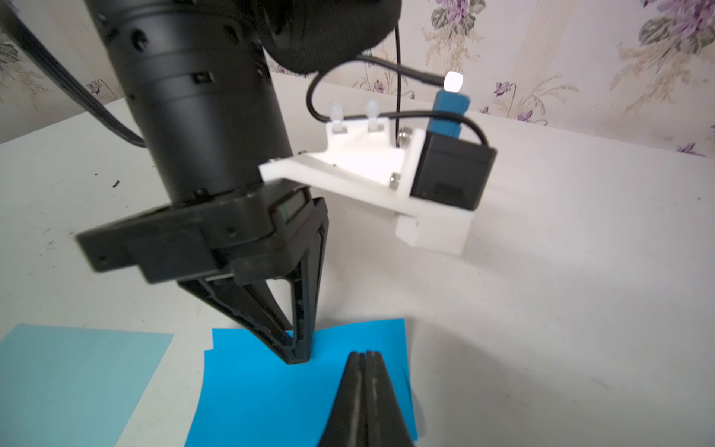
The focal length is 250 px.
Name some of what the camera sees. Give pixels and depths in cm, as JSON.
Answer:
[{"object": "paper", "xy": [263, 387], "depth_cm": 14.5}]

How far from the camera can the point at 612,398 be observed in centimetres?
13.5

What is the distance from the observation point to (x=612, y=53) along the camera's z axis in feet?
1.014

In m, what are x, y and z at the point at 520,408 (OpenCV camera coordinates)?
(0.086, 0.093, 0.135)

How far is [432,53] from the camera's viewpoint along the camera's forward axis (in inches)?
15.09

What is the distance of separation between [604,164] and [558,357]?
0.232 meters

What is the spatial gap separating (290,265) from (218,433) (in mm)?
115

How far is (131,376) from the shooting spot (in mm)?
152

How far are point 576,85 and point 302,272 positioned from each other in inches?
16.82

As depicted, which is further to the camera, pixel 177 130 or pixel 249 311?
pixel 249 311

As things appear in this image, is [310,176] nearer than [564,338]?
Yes

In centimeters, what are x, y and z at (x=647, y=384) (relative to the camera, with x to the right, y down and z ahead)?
(16.0, 8.4, 13.9)

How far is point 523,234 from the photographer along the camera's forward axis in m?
0.211

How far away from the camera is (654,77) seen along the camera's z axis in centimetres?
30.3

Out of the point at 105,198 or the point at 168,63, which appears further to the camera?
the point at 105,198

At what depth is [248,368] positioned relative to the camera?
15.1cm

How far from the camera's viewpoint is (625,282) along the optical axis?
0.178 m

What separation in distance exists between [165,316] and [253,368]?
0.079 metres
